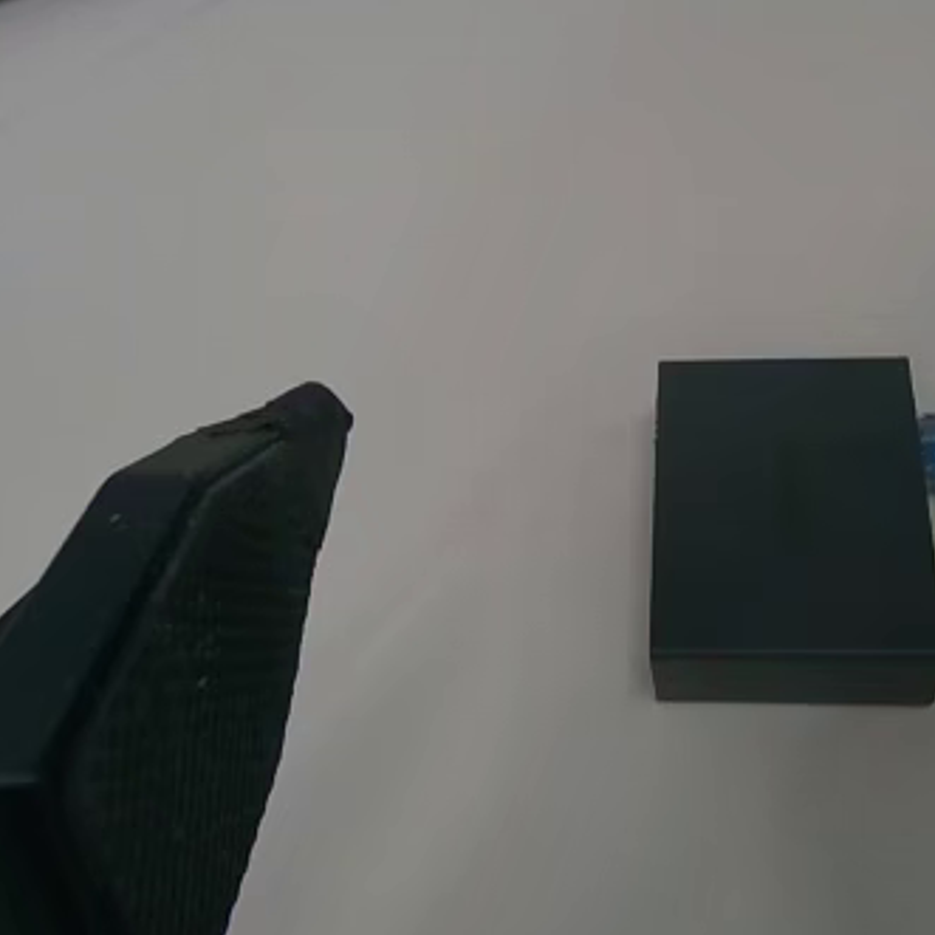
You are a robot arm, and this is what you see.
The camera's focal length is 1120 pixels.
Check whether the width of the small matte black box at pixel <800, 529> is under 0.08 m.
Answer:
Yes.
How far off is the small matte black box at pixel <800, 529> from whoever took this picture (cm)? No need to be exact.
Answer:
18 cm.
